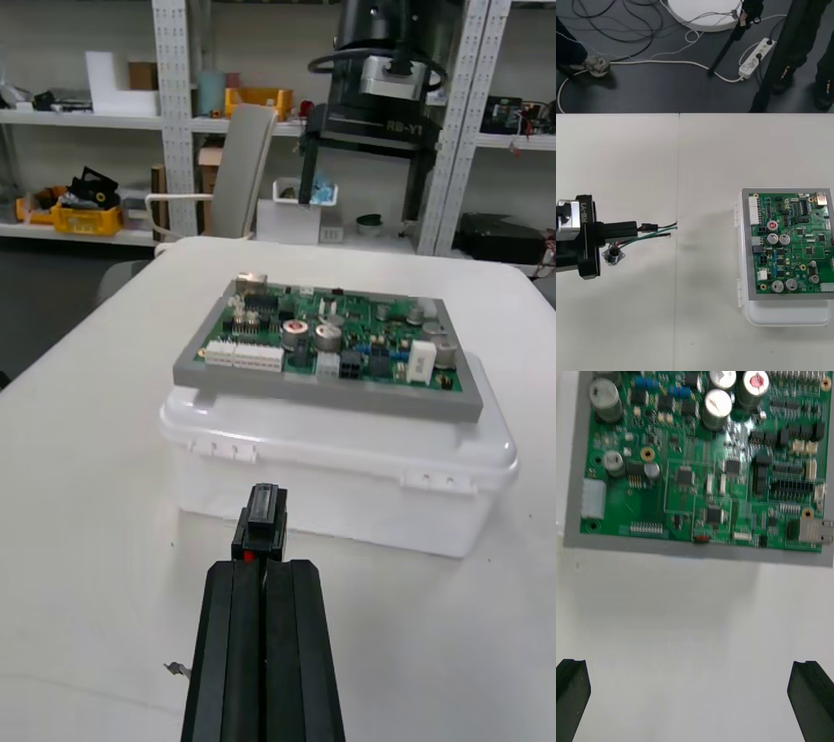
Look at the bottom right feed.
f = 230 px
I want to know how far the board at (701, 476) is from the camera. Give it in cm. I'd say 16.1 cm.
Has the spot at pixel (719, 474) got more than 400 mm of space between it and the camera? No
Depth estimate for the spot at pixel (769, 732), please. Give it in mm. Roughly 283 mm from the viewpoint.
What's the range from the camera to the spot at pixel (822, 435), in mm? Its depth is about 164 mm.
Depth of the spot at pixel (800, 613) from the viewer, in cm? Depth: 29.7 cm.
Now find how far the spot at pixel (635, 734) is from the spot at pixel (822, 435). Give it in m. Roughly 0.355 m in a straight line.
